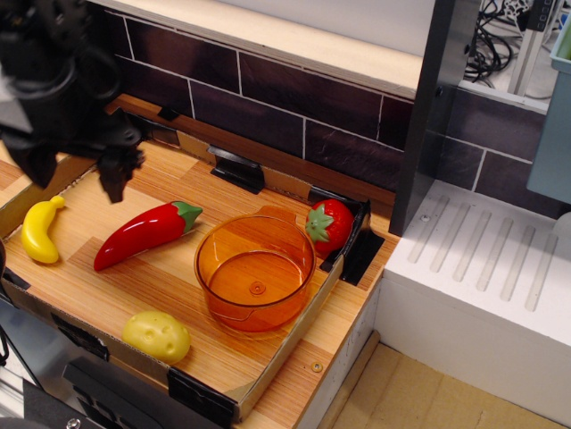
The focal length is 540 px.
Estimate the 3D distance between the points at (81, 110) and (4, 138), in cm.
5.9
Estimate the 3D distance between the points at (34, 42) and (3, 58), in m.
0.024
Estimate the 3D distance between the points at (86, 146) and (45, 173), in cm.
5.6
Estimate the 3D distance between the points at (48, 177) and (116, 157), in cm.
8.0
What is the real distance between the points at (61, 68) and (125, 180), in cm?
10.8
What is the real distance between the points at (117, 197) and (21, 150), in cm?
6.9
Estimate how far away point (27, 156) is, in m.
0.367
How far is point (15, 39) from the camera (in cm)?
27.6
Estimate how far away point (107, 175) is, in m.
0.364
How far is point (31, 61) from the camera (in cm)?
28.7
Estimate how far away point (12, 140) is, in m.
0.358
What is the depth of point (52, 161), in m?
0.402
